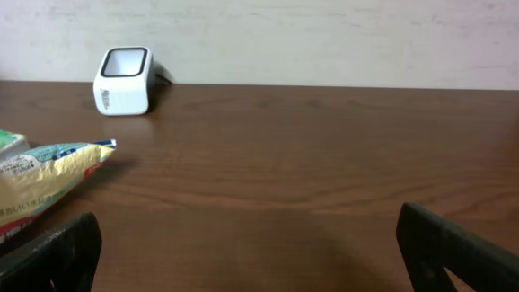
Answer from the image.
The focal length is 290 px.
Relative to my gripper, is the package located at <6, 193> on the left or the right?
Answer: left
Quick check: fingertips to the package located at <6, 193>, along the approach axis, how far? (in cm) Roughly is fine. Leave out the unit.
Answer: 13
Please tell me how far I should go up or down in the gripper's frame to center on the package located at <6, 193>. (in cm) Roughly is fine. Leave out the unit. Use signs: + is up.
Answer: -8
